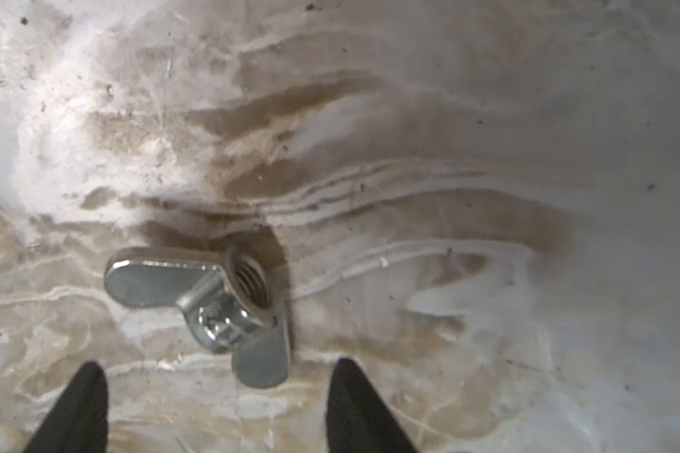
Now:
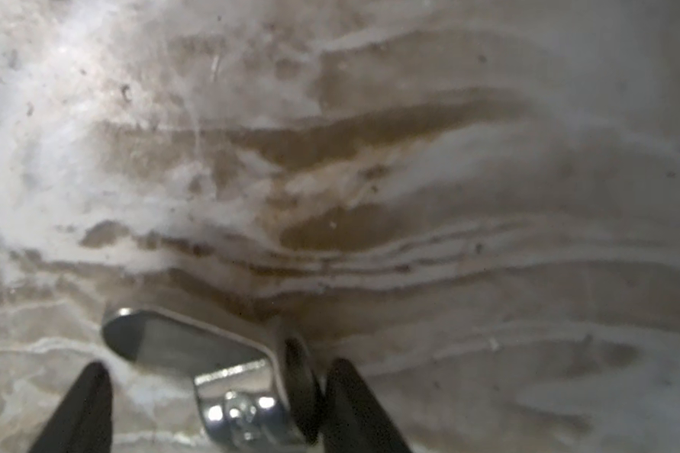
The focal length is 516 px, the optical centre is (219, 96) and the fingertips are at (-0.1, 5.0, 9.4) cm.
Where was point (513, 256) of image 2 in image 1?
[386, 191]
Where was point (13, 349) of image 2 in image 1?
[32, 299]
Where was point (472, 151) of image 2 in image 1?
[347, 115]
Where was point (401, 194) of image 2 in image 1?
[304, 150]
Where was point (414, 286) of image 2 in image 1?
[321, 220]
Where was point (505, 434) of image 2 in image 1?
[404, 337]
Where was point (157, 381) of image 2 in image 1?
[143, 316]
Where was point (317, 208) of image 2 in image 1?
[248, 165]
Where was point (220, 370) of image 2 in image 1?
[192, 293]
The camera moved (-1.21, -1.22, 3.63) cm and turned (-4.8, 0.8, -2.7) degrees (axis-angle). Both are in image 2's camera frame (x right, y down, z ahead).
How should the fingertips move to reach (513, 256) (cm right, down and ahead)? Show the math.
Same point in image 1: (386, 191)
Lens distortion: small
Without the rotation = (386, 191) rotated by (4.8, -0.8, 2.7) degrees = (373, 154)
Disparity in x = 373 - 513 = -140 px
Pixels from centre = 373 - 219 = 154 px
Depth = (focal length × move right - pixels from centre × move ahead) / disparity = (516 × (-1.21) - 154 × 3.63) / (-140) = (-624.36 - 559.02) / (-140) = -1183.38 / (-140) = 8.5 cm
Right of the camera = (x - centre x) × depth / focal length = (513 - 219) × 8.5 / 516 = 4.8 cm
Down from the camera = (y - centre y) × depth / focal length = (256 - 96) × 8.5 / 516 = 2.6 cm
From the fingertips = (right, down, depth) - fingertips = (4.8, 2.6, 8.5) - (-0.1, 5.0, 9.4) = (4.9, -2.4, -0.9) cm
Between the fingers? no
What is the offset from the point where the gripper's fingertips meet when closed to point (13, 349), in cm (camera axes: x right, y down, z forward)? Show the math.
Same point in image 1: (32, 299)
Lens distortion: small
Without the rotation = (32, 299) rotated by (4.8, -0.8, 2.7) degrees = (21, 243)
Disparity in y = 243 - 349 = -106 px
Pixels from centre = 243 - 96 = 147 px
Depth = (focal length × move down - pixels from centre × move ahead) / disparity = (516 × (-1.22) - 147 × 3.63) / (-106) = (-629.52 - 533.61) / (-106) = -1163.13 / (-106) = 11.0 cm
Right of the camera ≈ -4.4 cm
Down from the camera ≈ 5.0 cm
From the fingertips = (right, down, depth) - fingertips = (-4.4, 5.0, 11.0) - (-0.1, 5.0, 9.4) = (-4.3, 0.0, 1.6) cm
Between the fingers? maybe
